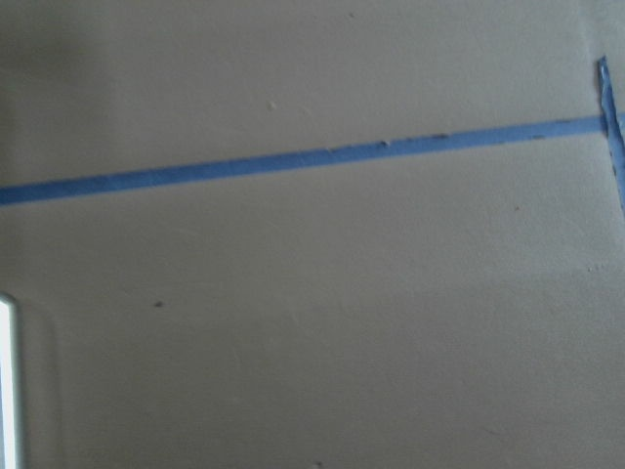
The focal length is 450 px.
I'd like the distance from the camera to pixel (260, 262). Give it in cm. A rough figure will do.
24
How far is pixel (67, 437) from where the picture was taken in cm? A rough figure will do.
22
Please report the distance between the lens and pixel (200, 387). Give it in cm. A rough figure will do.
23
